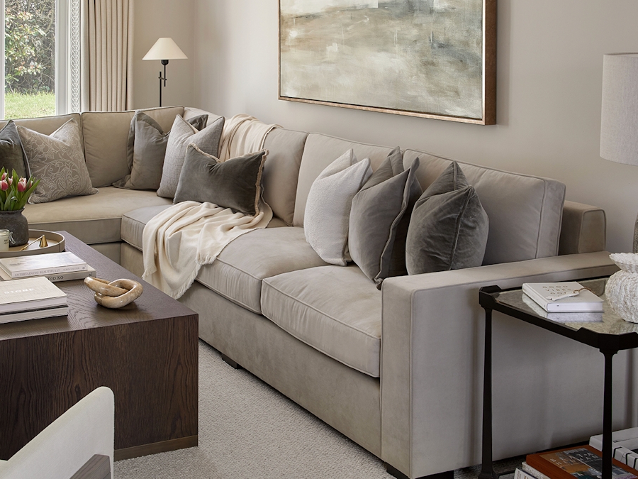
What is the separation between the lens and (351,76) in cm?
430

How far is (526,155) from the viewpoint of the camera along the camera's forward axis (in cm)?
330

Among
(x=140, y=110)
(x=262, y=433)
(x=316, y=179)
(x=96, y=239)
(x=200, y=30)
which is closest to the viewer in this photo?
(x=262, y=433)

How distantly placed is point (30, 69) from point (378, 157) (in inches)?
130

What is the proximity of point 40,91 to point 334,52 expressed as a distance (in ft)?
8.08

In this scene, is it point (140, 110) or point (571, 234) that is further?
point (140, 110)

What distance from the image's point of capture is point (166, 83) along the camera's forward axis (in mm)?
6225

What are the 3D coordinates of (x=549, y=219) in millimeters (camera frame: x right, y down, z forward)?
(761, -66, 2745)

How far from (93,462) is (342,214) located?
185 centimetres

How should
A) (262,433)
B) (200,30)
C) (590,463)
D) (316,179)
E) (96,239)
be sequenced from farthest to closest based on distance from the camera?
(200,30) → (96,239) → (316,179) → (262,433) → (590,463)

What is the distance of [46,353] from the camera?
94.0 inches

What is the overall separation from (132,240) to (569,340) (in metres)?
2.42

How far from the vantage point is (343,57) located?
172 inches

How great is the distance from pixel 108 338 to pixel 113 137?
2.79m

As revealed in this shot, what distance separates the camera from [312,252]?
345 centimetres

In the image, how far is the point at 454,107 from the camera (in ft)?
11.8

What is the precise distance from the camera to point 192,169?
4381 millimetres

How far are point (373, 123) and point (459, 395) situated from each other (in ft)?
6.67

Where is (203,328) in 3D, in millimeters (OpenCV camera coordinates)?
(-524, 401, 3697)

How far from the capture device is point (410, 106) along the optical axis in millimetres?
3873

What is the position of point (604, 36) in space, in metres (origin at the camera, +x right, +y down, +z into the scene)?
(1.00, -0.71, 2.93)

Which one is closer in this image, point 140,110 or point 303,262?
point 303,262

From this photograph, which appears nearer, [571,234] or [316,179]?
[571,234]
